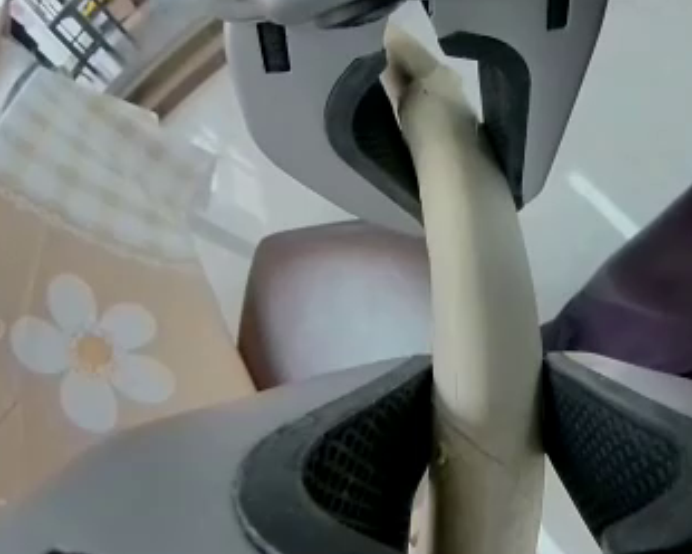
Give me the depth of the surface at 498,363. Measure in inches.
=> The z-distance from the camera to the surface at 498,363 is 3.0 inches.
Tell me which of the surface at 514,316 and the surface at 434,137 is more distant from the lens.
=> Between the surface at 514,316 and the surface at 434,137, the more distant from the lens is the surface at 434,137.
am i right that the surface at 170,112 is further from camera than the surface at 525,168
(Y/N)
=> Y.
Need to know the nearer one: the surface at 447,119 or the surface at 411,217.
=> Of the two, the surface at 447,119 and the surface at 411,217, the one nearest the camera is the surface at 447,119.
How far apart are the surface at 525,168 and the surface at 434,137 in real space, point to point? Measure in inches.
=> In the real scene, the surface at 525,168 and the surface at 434,137 are separated by 1.6 inches, point to point.
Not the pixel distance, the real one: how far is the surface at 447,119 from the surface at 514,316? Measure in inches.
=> The actual distance between the surface at 447,119 and the surface at 514,316 is close to 2.8 inches.
